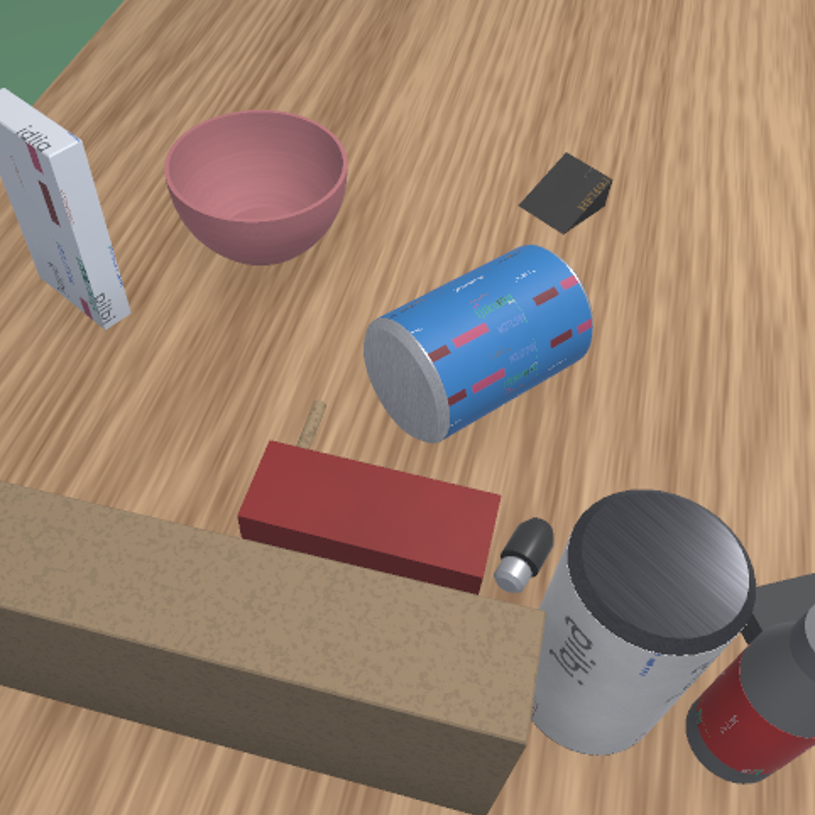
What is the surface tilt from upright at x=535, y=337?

38 degrees

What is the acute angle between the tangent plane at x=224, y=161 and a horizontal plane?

68 degrees

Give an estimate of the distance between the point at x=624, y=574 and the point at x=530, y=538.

5 inches

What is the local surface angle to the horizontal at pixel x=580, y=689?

90 degrees

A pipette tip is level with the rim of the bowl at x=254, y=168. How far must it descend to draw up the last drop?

2 inches

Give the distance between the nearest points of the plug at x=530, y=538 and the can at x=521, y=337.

2 inches

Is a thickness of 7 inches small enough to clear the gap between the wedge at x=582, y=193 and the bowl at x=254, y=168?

no

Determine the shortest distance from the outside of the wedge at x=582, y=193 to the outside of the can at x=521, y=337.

4 inches

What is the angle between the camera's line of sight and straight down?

39 degrees

